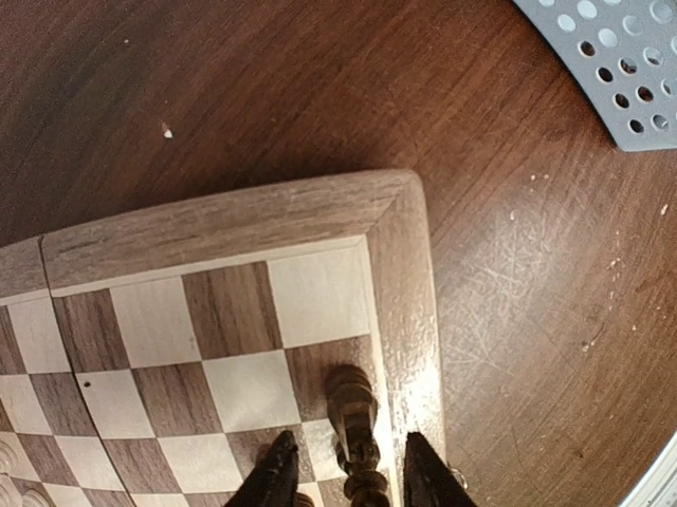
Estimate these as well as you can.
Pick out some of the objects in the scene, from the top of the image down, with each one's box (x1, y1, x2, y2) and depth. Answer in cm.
wooden chessboard: [0, 171, 444, 507], 11.1 cm
brown chess piece: [325, 365, 390, 507], 10.3 cm

